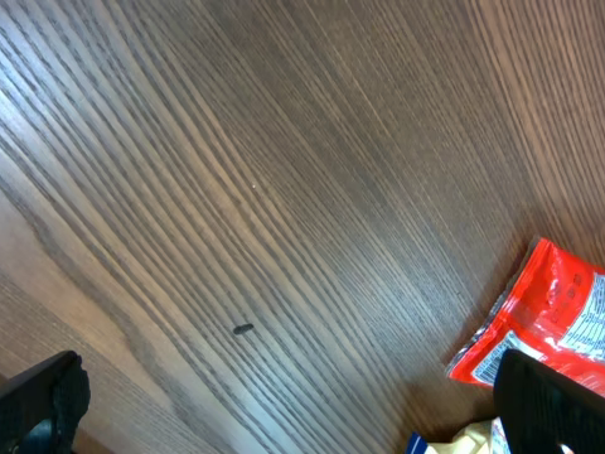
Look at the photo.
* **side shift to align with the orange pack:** right by 16.4 cm
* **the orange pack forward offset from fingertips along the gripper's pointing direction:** 12.1 cm
